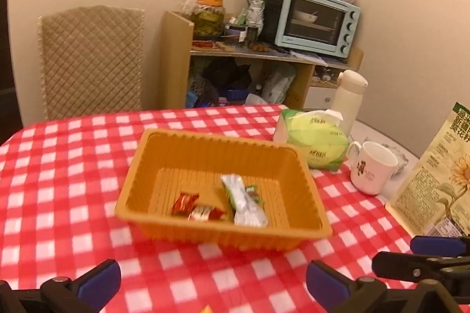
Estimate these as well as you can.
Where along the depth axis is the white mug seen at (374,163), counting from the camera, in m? About 0.487 meters.
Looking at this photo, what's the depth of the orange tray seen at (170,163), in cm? Estimated at 50.0 centimeters.
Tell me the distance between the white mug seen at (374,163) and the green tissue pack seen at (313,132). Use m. It comes to 0.133 meters.
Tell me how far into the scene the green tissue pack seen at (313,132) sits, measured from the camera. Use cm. The depth is 53.0 centimeters.
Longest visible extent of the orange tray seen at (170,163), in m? Best guess, 0.273 meters.
